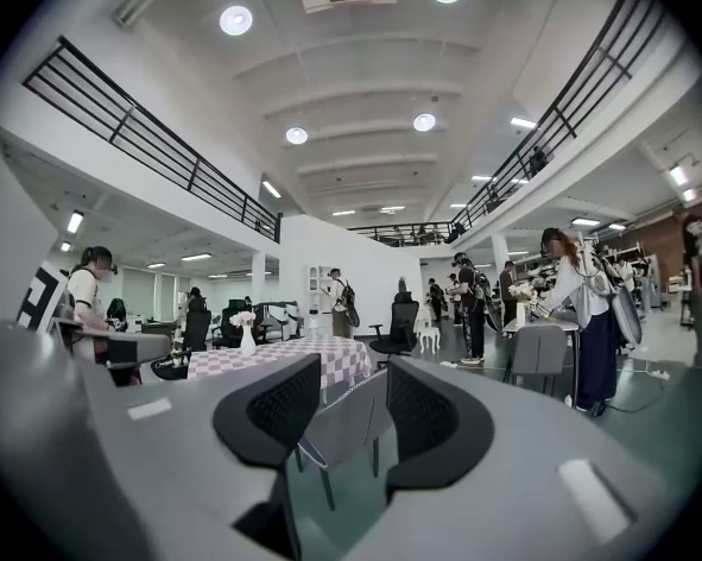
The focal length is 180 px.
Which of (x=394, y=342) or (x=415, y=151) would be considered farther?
(x=415, y=151)

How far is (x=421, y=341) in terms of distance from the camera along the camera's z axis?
10.765 ft

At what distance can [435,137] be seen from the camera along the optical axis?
4250mm

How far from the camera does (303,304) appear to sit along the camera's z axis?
4117 millimetres

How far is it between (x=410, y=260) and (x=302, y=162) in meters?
4.86

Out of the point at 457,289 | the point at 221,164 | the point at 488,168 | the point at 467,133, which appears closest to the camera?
the point at 457,289

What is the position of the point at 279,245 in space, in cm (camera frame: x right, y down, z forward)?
(-202.6, -98.7, 482.8)

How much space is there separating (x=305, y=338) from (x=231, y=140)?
465.1 cm

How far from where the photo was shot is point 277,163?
472.9 centimetres

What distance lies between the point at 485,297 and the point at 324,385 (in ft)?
8.03

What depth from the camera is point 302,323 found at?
4181mm

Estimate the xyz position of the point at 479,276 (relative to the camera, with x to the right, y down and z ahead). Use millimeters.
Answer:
(1851, -45, 2268)

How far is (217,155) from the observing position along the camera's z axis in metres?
2.75

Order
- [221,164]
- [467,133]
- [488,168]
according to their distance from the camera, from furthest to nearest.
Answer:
[488,168]
[467,133]
[221,164]

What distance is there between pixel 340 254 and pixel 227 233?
2.56m

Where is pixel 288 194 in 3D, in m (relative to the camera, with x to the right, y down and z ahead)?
(-2.147, -2.919, 5.527)

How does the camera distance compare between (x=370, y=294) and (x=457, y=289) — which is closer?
(x=457, y=289)

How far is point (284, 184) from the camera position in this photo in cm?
519.3

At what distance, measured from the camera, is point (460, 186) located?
5.25 metres

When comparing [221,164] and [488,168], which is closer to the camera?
[221,164]

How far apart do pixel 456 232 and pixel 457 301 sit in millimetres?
4186

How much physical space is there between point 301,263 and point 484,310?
401.9 cm

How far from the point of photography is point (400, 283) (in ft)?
13.44
